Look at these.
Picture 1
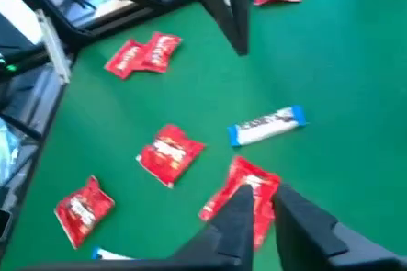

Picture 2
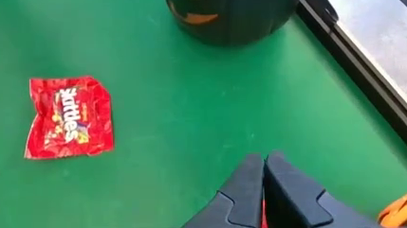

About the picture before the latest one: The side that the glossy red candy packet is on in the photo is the left.
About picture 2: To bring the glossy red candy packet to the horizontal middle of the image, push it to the right.
